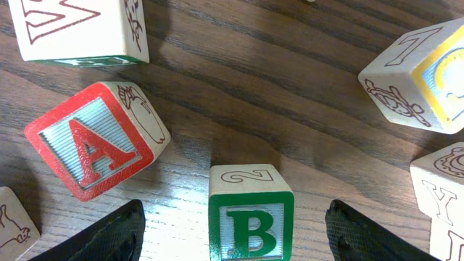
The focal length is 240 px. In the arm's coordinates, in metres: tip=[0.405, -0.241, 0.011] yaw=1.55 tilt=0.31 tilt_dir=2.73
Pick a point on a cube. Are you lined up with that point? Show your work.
Cube: pixel (409, 80)
Going straight down, the gripper lands at: (231, 214)
Error right in the picture: about 0.060 m
Error up in the picture: about 0.053 m
Picture right, in the arm's axes = (cos(yaw), sin(yaw)) = (cos(1.55), sin(1.55)) = (0.021, 1.000)
Picture up, in the arm's axes = (-sin(yaw), cos(yaw)) = (-1.000, 0.021)
Move = error right * picture right + error up * picture up = 0.060 * (0.021, 1.000) + 0.053 * (-1.000, 0.021) = (-0.052, 0.061) m
Target = tip + move = (0.405, -0.241) + (-0.052, 0.061) = (0.353, -0.180) m
Distance to move = sqrt((-0.052)^2 + 0.061^2) = 0.080 m
Lined up (within 0.02 m)? 0.080 >= 0.02, so no
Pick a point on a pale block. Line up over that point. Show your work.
Pale block: pixel (19, 235)
Going straight down, the gripper lands at: (231, 214)
Error right in the picture: about -0.088 m
Error up in the picture: about -0.012 m
Picture right, in the arm's axes = (cos(yaw), sin(yaw)) = (cos(1.55), sin(1.55)) = (0.021, 1.000)
Picture up, in the arm's axes = (-sin(yaw), cos(yaw)) = (-1.000, 0.021)
Move = error right * picture right + error up * picture up = -0.088 * (0.021, 1.000) + (-0.012) * (-1.000, 0.021) = (0.010, -0.088) m
Target = tip + move = (0.405, -0.241) + (0.010, -0.088) = (0.415, -0.329) m
Distance to move = sqrt(0.010^2 + (-0.088)^2) = 0.089 m
Already lined up (within 0.02 m)? 0.089 >= 0.02, so no
